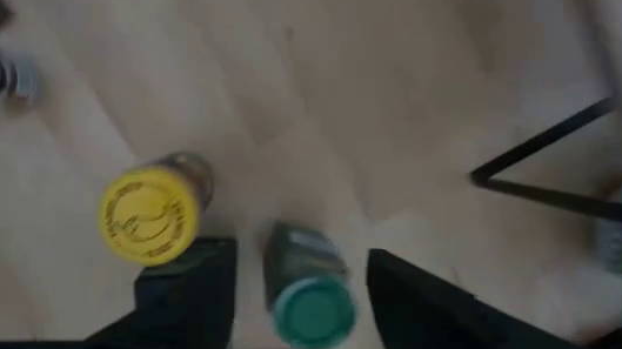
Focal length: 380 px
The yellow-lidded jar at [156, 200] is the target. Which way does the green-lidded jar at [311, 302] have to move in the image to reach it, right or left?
left
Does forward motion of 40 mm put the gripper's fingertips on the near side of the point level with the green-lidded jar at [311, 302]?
yes
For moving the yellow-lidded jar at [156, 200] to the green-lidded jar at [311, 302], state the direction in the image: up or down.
down
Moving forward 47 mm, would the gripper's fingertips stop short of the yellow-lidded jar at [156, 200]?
yes
